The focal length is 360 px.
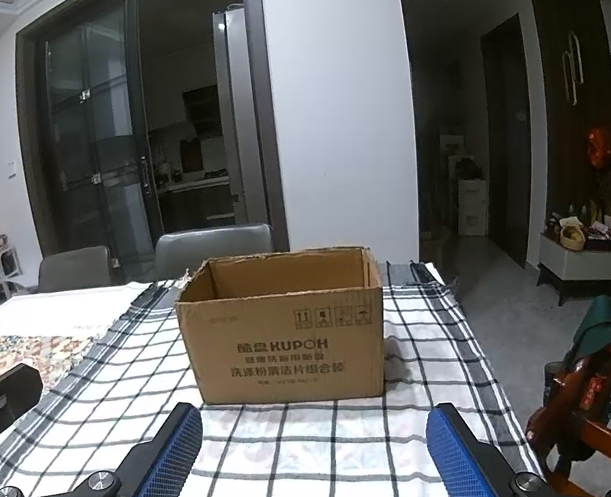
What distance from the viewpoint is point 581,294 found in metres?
2.004

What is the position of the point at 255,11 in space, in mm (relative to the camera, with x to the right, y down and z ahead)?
(-227, -1080, 1378)

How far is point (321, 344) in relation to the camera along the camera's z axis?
1.286ft

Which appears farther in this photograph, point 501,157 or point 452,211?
point 452,211

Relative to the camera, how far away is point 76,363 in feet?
1.847

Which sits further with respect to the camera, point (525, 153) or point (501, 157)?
point (501, 157)

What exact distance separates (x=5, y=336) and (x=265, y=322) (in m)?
0.864

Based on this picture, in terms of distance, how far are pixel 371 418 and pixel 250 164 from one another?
5.032ft

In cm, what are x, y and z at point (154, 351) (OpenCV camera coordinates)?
(-26.8, 17.4, 58.5)

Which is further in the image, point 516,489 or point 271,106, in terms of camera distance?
point 271,106

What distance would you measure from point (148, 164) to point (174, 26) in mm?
2253

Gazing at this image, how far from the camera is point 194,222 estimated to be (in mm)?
3768

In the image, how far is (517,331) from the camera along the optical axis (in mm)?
1759

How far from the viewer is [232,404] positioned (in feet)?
1.416

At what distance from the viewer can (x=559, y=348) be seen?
1.528 metres

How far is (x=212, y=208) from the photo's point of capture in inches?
145.87

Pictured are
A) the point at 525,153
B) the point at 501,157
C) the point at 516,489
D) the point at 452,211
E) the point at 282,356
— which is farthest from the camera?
the point at 452,211

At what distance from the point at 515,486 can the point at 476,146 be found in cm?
392.7

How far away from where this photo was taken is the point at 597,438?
36.8 centimetres

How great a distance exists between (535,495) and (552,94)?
271.1 centimetres

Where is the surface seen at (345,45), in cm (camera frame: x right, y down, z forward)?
(16.1, -88.3, 139.2)

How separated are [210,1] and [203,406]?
3.531 m

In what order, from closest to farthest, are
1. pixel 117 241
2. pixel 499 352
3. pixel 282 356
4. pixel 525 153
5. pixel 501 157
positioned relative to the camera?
pixel 282 356 < pixel 499 352 < pixel 117 241 < pixel 525 153 < pixel 501 157
